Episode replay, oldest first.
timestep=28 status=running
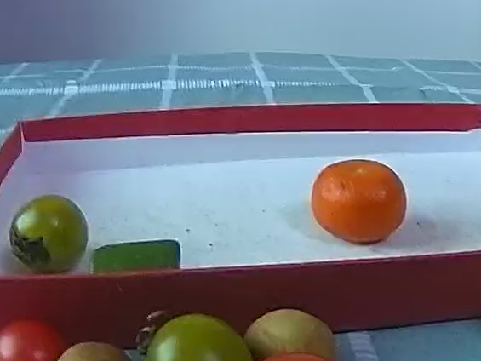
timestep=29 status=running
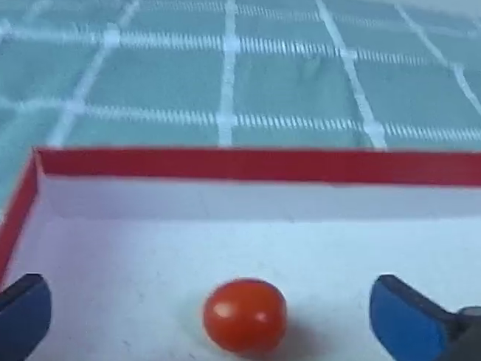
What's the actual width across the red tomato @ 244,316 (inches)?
About 1.1 in across.
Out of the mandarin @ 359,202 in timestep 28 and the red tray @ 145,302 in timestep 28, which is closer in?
The nearer one is the red tray.
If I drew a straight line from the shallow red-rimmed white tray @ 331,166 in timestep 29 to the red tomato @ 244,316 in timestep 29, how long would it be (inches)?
Somewhere around 3.5 in.
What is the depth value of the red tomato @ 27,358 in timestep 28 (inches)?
7.3 in, roughly.
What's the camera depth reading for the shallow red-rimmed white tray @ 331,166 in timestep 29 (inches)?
Looks like 9.2 in.
